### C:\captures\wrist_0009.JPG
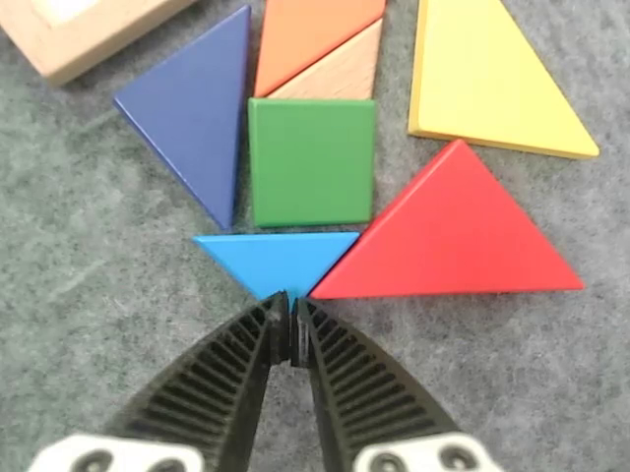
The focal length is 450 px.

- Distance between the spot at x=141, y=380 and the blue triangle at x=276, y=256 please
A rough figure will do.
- 0.05 metres
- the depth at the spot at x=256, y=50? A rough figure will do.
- 0.14 metres
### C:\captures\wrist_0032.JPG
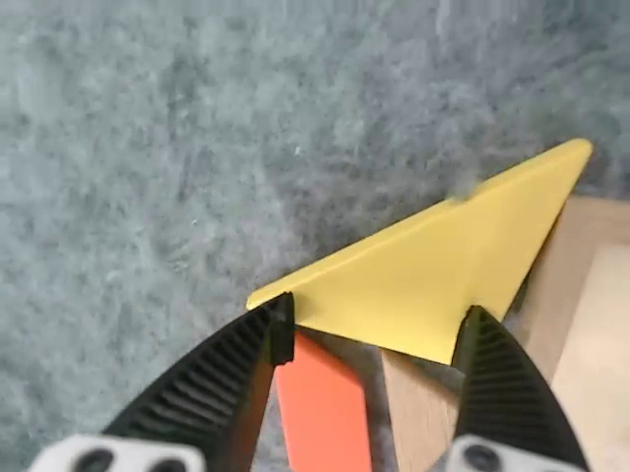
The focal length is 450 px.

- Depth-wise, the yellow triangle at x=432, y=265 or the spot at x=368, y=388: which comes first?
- the yellow triangle at x=432, y=265
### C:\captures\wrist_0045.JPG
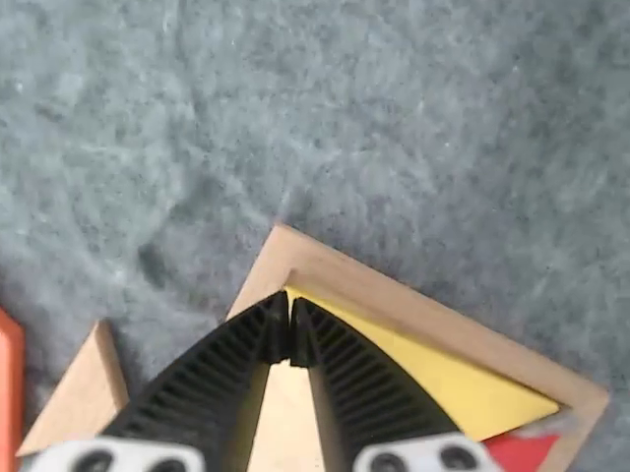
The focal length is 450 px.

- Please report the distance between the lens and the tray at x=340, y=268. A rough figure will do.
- 0.14 metres
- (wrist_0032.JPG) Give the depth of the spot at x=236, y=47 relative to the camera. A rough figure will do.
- 0.11 metres
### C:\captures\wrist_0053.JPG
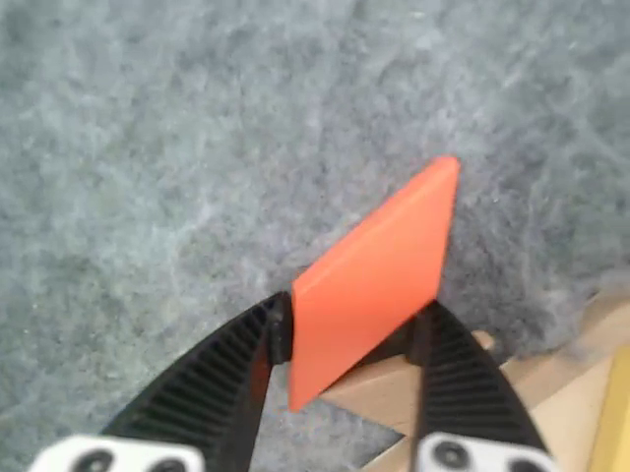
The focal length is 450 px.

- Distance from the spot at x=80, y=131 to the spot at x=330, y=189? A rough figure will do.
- 0.06 metres
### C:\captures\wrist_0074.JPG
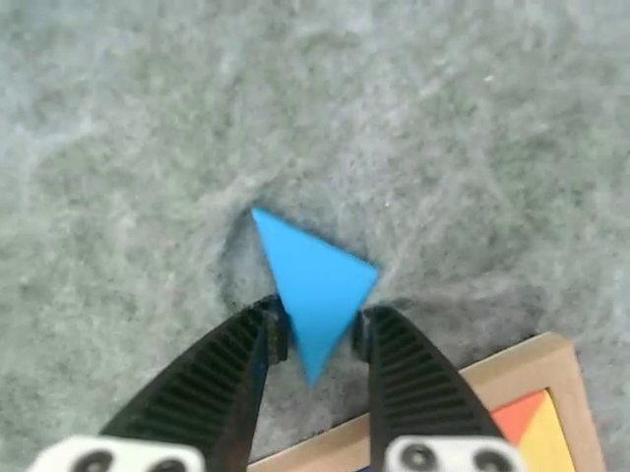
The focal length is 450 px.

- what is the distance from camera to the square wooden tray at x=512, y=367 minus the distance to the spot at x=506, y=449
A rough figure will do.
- 0.05 metres
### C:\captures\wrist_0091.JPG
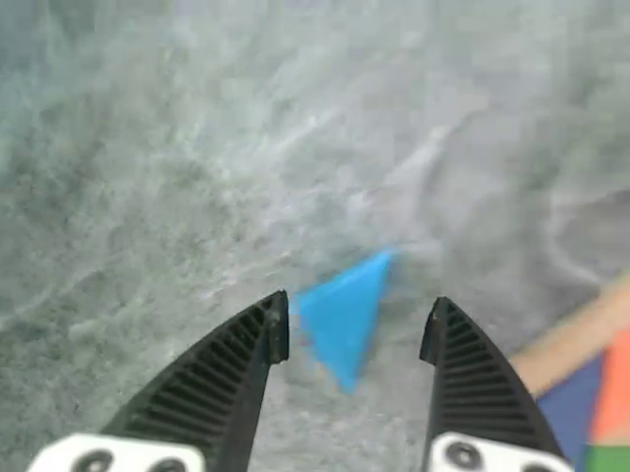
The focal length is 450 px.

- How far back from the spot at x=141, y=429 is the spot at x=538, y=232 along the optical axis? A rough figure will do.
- 0.06 metres
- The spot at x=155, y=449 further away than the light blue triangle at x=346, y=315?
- no
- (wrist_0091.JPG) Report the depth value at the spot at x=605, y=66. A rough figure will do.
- 0.13 metres
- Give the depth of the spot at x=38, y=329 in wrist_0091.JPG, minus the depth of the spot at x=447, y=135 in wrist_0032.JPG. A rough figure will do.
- 0.03 metres
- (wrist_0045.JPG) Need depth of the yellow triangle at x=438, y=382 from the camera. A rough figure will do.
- 0.14 metres
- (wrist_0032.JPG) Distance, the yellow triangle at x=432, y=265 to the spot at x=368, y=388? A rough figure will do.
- 0.05 metres
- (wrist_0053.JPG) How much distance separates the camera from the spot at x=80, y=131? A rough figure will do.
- 0.11 metres
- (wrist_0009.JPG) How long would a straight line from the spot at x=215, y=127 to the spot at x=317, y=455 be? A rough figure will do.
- 0.10 metres
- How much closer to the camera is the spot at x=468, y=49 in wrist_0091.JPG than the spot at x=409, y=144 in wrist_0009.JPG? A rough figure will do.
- 0.02 metres
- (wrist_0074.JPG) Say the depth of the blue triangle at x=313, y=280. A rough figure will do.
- 0.11 metres
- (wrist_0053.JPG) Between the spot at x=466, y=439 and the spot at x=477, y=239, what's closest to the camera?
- the spot at x=466, y=439
